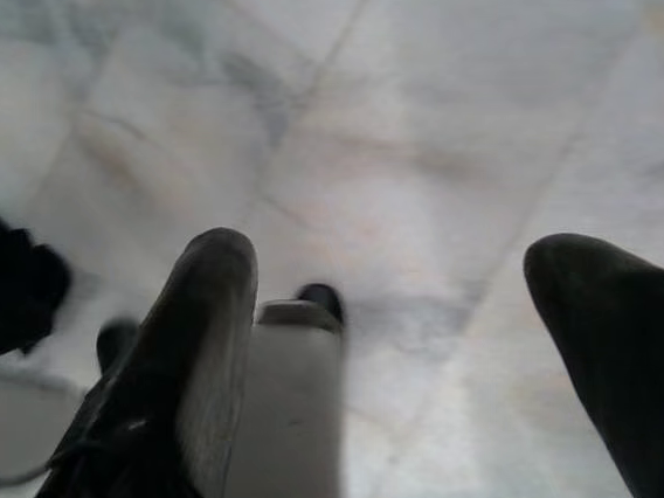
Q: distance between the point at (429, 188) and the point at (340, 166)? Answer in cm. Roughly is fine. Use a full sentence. The distance of the point at (429, 188) from the point at (340, 166) is about 11 cm.
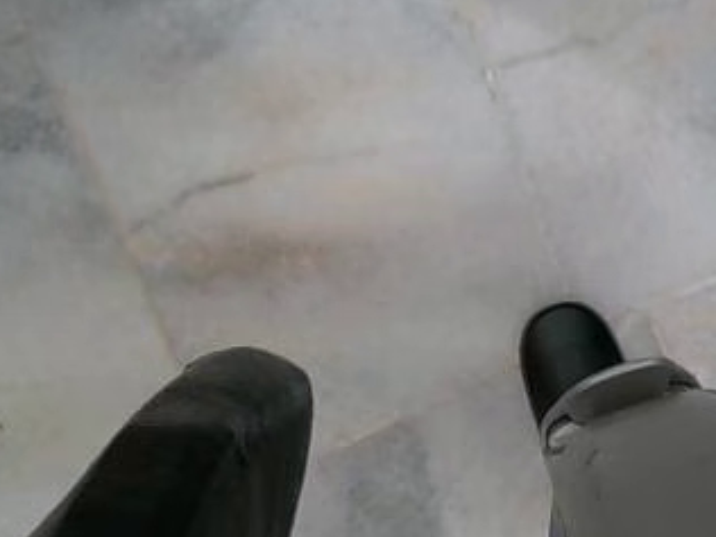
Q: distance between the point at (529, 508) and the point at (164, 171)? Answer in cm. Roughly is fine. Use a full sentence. The distance of the point at (529, 508) from the point at (164, 171) is about 34 cm.
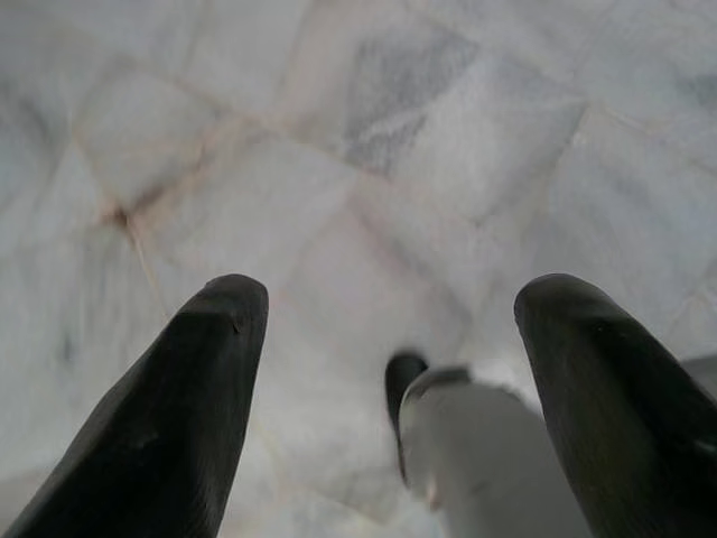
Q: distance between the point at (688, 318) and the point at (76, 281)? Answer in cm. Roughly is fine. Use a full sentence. The distance of the point at (688, 318) from the point at (76, 281) is about 88 cm.
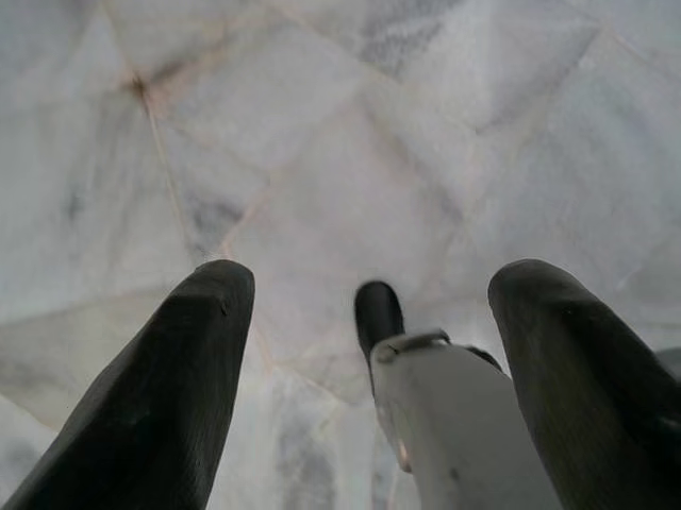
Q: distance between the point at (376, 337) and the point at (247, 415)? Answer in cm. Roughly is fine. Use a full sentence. The distance of the point at (376, 337) from the point at (247, 415) is about 23 cm.
